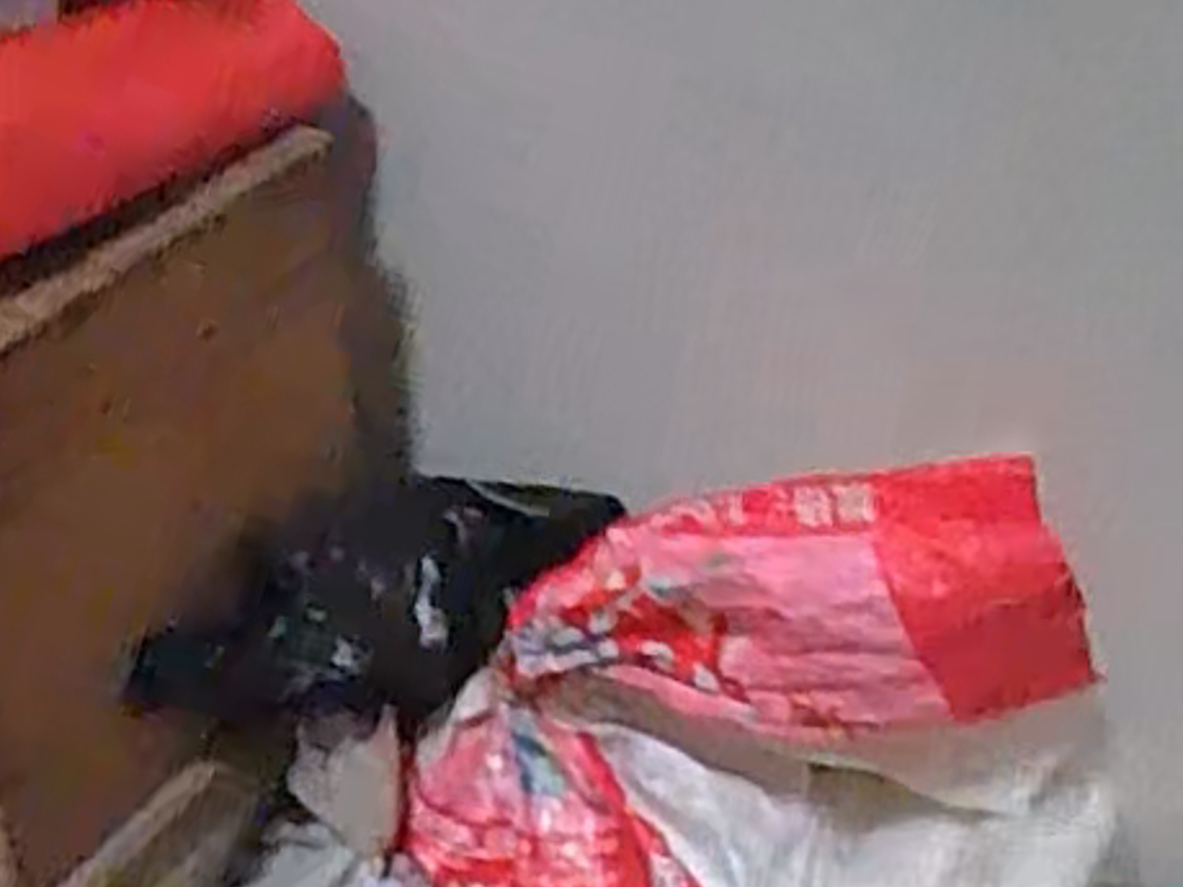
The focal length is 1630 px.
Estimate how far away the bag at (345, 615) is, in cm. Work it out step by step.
Endpoints: (127, 696), (624, 509)
Physical size ≈ 33.3 cm
Apparent size = √((624 − 127)² + (696 − 509)²) = 531 px
Depth = focal length × physical size / apparent size = 1630 × 33.3 / 531 = 102.2 cm
